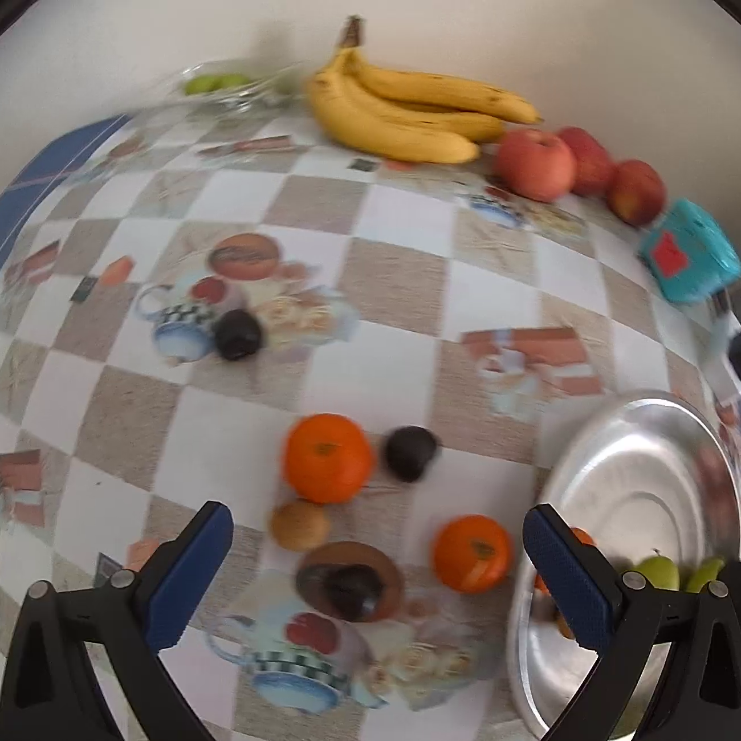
Perspective aside, which is smaller, the small brown kiwi-like fruit at (300,526) or the orange at (329,459)?
The small brown kiwi-like fruit

Along the camera's axes, how far is it from the small brown kiwi-like fruit at (300,526) to the orange at (329,459) in each of left/right, up/down and forward/back?
Right 13 mm, up 29 mm and back 2 mm

